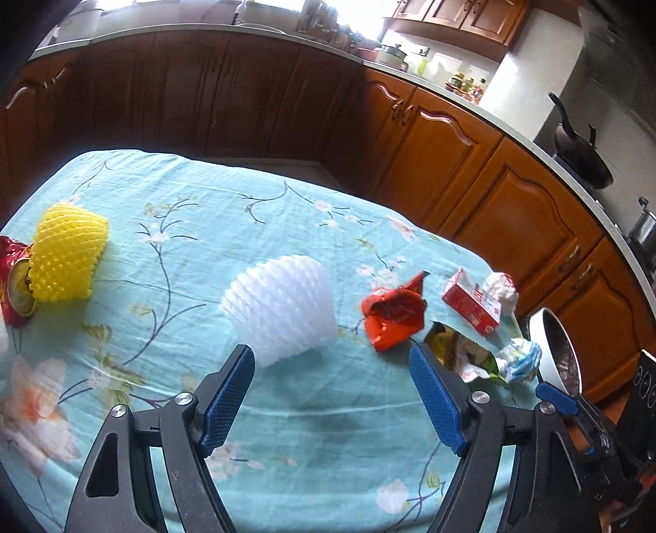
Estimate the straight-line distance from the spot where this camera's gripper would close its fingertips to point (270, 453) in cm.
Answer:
10.5

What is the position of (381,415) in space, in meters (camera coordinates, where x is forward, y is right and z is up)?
(0.206, 0.044, -0.121)

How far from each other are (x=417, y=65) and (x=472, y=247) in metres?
1.049

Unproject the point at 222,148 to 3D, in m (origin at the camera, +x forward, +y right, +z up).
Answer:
(1.115, -0.548, 0.650)

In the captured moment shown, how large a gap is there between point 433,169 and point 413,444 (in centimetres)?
96.3

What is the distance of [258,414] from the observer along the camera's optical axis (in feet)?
0.566

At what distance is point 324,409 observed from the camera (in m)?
0.193

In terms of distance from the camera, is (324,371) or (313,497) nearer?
(313,497)

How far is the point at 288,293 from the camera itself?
170mm

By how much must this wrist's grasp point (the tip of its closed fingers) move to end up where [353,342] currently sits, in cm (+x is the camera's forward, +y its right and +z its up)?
(11.8, 2.1, -2.8)

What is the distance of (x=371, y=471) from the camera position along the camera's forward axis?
166 millimetres

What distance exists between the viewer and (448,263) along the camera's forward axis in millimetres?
414

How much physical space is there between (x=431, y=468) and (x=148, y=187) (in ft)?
1.541

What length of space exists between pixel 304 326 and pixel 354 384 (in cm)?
8.3

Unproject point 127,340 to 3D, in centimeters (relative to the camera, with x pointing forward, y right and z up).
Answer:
(16.3, -17.0, -5.2)

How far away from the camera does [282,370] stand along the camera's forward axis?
8.05 inches

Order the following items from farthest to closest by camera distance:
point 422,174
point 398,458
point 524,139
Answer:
point 422,174 > point 524,139 > point 398,458

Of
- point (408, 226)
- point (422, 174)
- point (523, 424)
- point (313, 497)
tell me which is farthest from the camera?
point (422, 174)

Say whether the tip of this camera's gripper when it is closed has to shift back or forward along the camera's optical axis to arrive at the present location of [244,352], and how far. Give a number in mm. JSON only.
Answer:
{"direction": "back", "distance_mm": 21}

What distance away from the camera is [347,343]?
9.67 inches

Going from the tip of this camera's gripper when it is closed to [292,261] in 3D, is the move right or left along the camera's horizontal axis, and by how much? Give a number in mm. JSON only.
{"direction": "left", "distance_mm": 27}

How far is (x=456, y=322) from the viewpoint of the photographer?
1.061 feet

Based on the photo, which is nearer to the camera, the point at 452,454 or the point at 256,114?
the point at 452,454

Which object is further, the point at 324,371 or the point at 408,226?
the point at 408,226

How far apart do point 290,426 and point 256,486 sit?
0.056 meters

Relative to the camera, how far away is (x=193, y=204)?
291 millimetres

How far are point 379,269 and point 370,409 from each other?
18.4 cm
